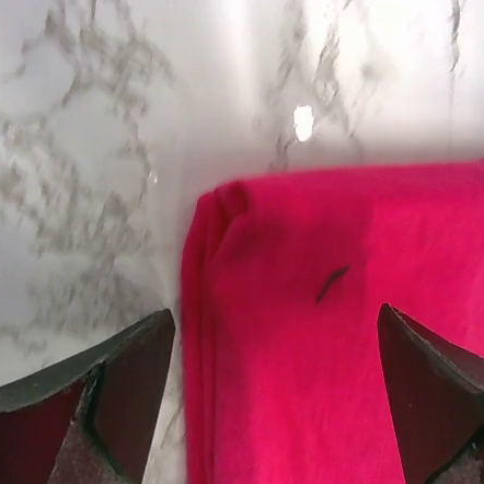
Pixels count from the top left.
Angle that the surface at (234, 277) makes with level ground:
21°
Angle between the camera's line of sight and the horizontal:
58°
